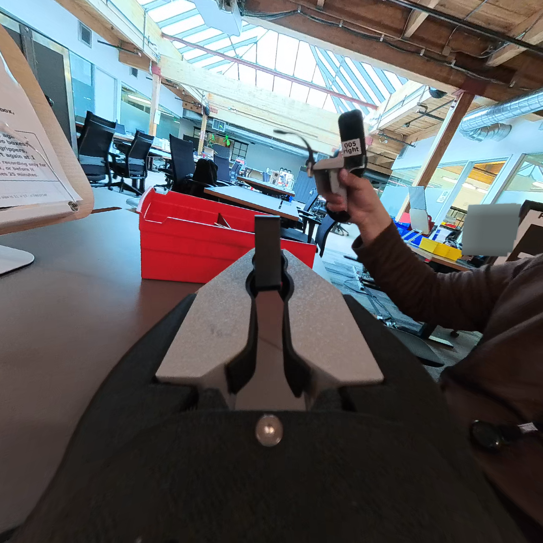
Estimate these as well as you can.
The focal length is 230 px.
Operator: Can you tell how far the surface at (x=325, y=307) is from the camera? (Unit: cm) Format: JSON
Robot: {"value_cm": 8.8}
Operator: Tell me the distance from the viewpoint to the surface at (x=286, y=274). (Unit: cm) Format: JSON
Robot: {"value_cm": 10.6}
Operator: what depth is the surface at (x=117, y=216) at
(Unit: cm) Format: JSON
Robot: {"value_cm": 54.6}
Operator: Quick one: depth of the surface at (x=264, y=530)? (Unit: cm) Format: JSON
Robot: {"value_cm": 3.8}
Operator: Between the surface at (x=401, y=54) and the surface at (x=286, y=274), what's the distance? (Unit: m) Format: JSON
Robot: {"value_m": 4.872}
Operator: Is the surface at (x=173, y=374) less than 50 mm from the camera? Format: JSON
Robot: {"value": false}
